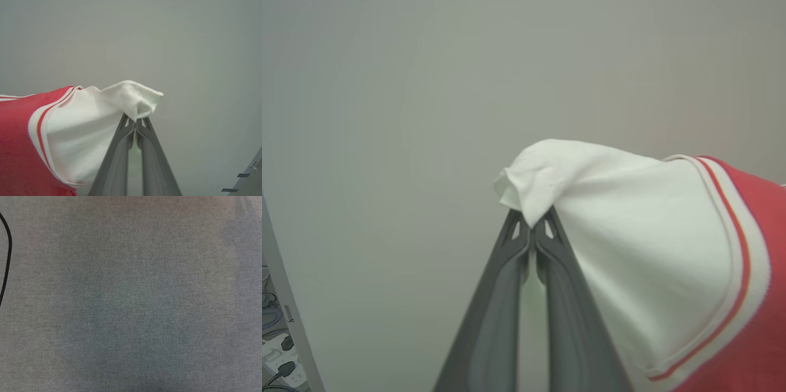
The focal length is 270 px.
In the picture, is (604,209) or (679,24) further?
(679,24)

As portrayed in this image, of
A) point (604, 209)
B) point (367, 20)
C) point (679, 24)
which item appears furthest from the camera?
point (679, 24)

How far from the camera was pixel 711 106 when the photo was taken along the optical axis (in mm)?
334

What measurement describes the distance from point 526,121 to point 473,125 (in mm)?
65

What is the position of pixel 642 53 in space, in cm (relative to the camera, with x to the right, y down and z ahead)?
(14.0, -17.0, 30.9)

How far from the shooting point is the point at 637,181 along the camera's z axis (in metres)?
0.12

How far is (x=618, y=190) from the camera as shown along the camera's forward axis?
123 millimetres

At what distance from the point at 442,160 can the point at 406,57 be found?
125 millimetres

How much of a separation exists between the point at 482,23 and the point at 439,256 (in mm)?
320

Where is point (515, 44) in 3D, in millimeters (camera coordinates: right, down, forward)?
(-10, -172, 294)

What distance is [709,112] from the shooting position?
33.6cm

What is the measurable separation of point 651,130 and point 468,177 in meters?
0.25

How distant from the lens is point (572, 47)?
0.987 feet

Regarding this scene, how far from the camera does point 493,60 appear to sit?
29.8 centimetres

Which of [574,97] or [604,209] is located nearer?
[604,209]

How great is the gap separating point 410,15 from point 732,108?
15.98 inches

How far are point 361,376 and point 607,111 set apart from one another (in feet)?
2.02

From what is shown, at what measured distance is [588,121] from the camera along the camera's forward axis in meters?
0.33

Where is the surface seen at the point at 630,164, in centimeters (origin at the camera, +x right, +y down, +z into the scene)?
(5.0, -1.5, 12.5)

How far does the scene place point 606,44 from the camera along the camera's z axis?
0.994ft

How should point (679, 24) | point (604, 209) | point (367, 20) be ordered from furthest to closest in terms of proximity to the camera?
1. point (679, 24)
2. point (367, 20)
3. point (604, 209)

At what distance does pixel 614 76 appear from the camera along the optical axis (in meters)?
0.32

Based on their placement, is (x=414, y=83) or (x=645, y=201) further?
(x=414, y=83)
